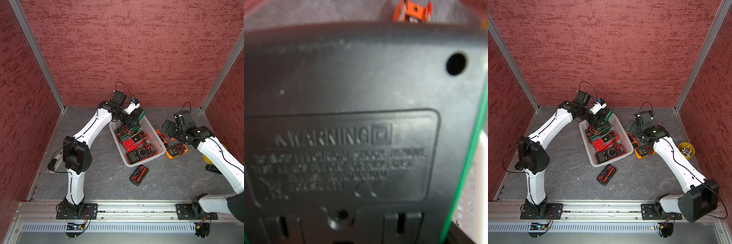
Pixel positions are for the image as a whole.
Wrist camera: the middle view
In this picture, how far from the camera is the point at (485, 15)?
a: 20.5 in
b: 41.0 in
a
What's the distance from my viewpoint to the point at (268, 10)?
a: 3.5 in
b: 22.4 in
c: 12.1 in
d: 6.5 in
c
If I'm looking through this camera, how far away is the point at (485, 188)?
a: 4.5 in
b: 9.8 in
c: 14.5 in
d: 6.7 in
b
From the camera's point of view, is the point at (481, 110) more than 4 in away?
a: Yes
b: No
b
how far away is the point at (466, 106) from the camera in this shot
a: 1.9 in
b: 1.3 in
a
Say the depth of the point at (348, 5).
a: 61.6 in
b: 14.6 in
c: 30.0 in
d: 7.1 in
b
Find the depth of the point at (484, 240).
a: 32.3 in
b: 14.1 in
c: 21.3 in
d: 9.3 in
d
